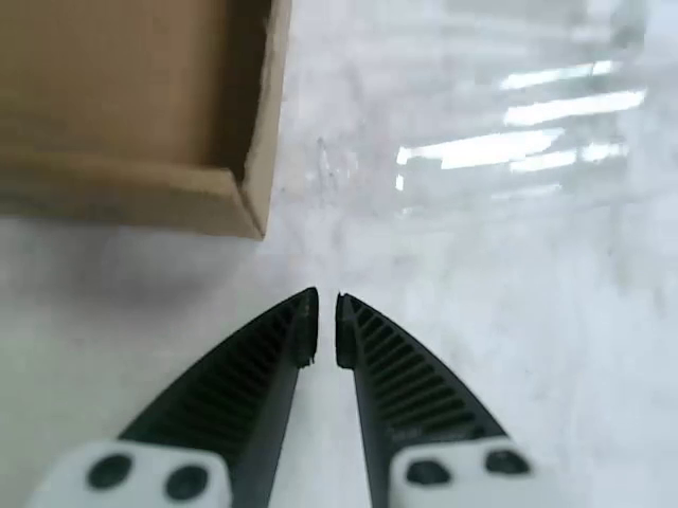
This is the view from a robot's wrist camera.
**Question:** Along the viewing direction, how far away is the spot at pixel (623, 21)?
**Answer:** about 18.0 centimeters

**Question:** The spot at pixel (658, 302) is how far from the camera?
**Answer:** about 16.8 centimeters

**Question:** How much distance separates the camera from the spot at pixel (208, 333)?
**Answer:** about 15.6 centimeters

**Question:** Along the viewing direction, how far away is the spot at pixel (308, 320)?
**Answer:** about 12.6 centimeters

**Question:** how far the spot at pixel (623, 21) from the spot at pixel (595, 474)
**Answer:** about 16.3 centimeters

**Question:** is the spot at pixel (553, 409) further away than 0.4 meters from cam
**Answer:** no

